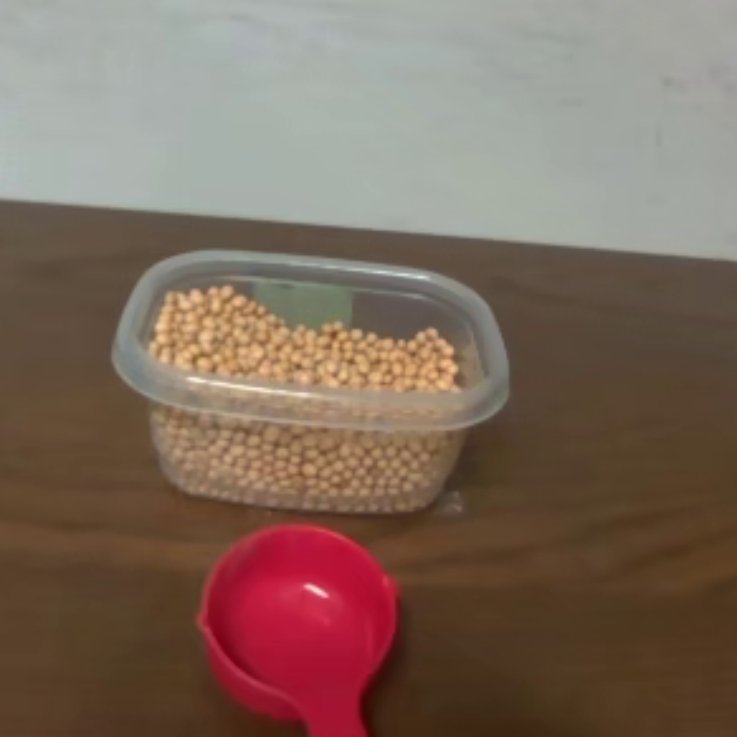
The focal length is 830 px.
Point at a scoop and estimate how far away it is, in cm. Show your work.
Location: (297, 604)
Opposite edges: (213, 668), (375, 670)
Size in pixels = √((375 − 213)² + (670 − 668)²) = 162 px
Actual size ≈ 5.1 cm
Depth = focal length × actual size ÷ size in pixels = 830 × 5.1 ÷ 162 = 26.1 cm
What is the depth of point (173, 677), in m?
0.276
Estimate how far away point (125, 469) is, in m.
0.362
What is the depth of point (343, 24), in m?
0.553
